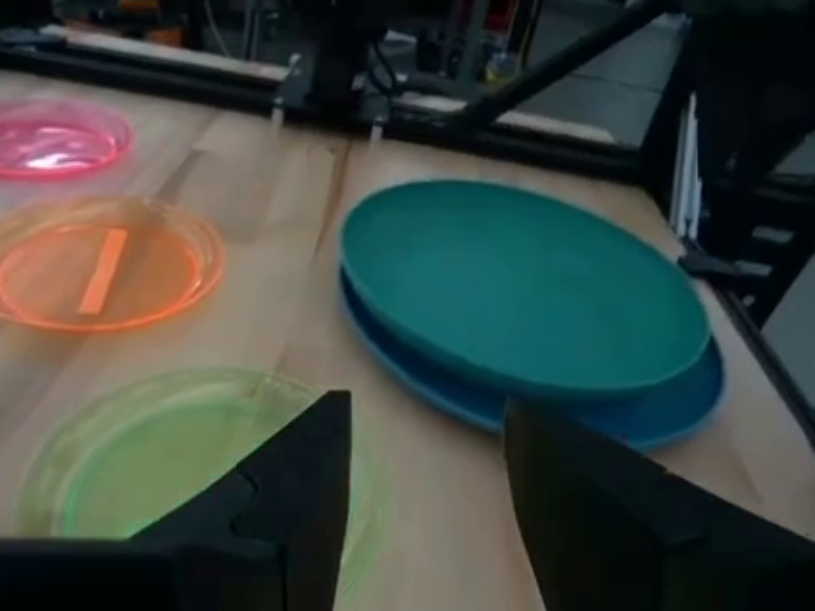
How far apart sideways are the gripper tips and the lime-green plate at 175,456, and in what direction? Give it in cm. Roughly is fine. Just about 11 cm left.
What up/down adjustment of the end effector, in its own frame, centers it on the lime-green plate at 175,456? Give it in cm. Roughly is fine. Shift 11 cm down.
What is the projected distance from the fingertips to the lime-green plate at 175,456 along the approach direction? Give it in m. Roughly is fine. Close to 0.16 m.
